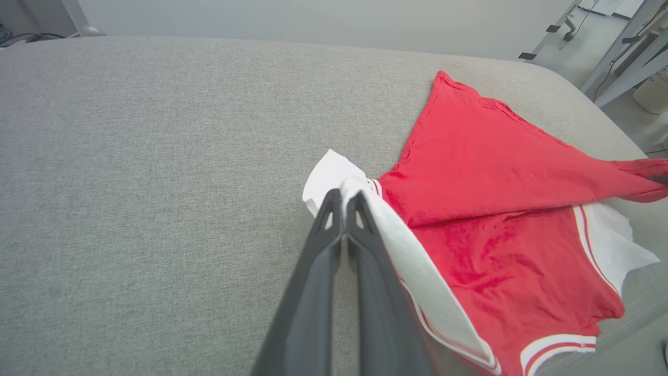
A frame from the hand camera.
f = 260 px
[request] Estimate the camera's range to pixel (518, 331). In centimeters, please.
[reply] Approximately 20.8 centimetres
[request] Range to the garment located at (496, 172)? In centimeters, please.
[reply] Approximately 29.6 centimetres
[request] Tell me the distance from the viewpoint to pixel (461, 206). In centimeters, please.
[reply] Approximately 25.4 centimetres
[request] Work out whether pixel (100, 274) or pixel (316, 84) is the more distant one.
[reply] Pixel (316, 84)
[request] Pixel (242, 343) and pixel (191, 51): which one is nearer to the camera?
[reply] Pixel (242, 343)
